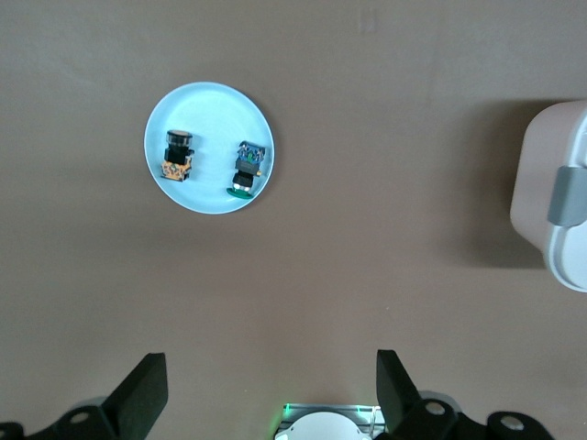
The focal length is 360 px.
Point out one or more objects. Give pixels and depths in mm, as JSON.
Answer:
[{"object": "orange switch", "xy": [176, 156], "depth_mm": 495}, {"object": "green cap", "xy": [239, 193], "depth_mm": 514}, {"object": "light blue plate", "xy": [212, 112], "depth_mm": 500}]

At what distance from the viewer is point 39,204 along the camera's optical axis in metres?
0.55

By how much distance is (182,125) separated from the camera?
0.51 metres

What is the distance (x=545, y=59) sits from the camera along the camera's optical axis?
471mm

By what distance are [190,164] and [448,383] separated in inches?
23.24

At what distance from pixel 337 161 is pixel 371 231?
122mm

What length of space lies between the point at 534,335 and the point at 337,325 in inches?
13.41

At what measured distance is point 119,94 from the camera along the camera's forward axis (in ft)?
1.63

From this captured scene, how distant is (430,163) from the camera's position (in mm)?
519

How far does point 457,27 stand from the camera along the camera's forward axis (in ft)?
1.51

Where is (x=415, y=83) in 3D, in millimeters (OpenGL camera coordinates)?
(164, 192, -484)

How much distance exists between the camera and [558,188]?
1.261ft

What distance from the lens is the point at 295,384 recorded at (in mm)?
651

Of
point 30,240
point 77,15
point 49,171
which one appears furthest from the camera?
point 30,240

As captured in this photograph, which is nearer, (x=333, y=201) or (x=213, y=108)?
(x=213, y=108)

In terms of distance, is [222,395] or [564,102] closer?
[564,102]

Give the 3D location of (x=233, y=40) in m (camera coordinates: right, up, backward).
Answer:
(-0.084, 0.245, -0.472)

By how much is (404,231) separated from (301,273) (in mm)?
177
